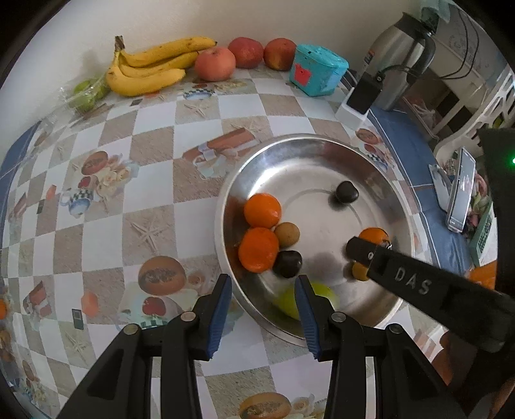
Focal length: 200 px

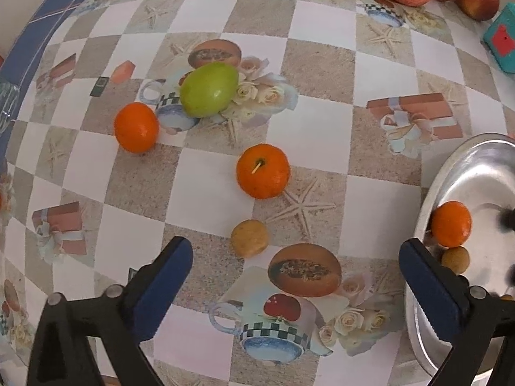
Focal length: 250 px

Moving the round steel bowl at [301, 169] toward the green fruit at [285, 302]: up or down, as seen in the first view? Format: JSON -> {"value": "down"}
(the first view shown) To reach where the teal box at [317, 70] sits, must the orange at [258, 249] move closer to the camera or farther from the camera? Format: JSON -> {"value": "farther"}
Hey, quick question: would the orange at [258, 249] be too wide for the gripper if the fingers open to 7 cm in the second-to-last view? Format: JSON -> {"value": false}
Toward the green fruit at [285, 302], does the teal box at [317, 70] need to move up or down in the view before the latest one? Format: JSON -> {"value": "down"}
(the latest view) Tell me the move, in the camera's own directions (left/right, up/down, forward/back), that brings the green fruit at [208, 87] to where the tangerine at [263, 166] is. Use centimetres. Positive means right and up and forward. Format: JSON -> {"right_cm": 4.2, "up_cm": -5.7, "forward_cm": -1.0}
